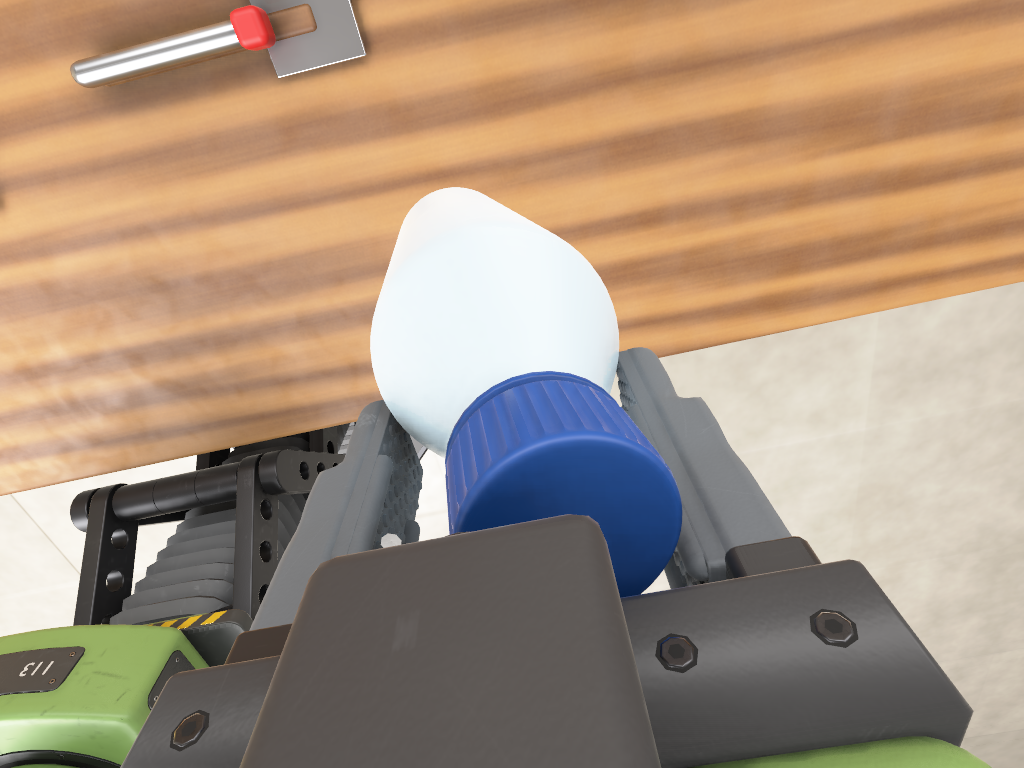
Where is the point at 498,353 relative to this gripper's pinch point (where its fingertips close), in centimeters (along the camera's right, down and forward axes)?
(-0.3, -1.5, -6.1)

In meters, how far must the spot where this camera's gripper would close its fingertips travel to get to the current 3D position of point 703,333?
0.416

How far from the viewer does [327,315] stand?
502 mm

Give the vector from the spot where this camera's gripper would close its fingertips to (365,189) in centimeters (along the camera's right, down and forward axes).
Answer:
(-12.3, -17.2, 29.2)

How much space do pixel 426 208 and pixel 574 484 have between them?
0.573 ft

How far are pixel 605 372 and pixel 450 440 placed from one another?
4.1cm

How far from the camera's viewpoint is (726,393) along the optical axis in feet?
4.754

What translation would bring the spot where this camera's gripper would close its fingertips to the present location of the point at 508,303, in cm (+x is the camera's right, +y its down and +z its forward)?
(-0.1, -2.5, -5.2)

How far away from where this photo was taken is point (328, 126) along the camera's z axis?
0.426m

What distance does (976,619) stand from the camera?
194.8 centimetres

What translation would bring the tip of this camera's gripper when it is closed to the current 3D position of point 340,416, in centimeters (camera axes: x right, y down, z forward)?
(-17.8, 2.5, 39.7)

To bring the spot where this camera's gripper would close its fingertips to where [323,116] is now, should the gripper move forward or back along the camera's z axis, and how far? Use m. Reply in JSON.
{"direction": "forward", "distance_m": 0.265}

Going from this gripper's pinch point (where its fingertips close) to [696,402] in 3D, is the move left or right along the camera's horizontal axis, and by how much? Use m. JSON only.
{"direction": "right", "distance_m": 0.040}

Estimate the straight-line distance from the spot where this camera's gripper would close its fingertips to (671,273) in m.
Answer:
0.384

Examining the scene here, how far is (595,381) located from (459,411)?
0.088ft

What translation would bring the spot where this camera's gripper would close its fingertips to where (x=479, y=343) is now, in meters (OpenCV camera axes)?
(-0.007, -0.017, -0.058)

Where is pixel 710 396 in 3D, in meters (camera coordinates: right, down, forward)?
(0.537, 0.034, 1.452)

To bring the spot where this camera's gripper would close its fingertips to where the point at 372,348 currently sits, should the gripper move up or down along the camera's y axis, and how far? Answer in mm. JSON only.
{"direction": "up", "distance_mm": 18}

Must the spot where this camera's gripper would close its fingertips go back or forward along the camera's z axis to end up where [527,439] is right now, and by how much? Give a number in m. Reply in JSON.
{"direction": "back", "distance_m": 0.092}

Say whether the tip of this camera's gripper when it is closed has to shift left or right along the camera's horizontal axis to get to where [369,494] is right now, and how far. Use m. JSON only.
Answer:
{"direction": "left", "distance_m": 0.032}
